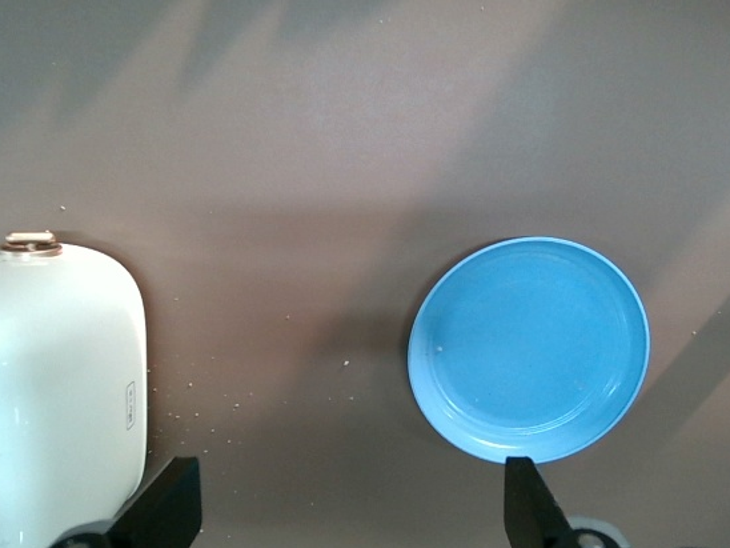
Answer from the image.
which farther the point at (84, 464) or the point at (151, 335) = point at (151, 335)
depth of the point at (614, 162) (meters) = 0.406
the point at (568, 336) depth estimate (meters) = 0.433
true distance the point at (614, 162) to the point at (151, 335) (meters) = 0.408
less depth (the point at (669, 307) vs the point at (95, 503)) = point at (95, 503)
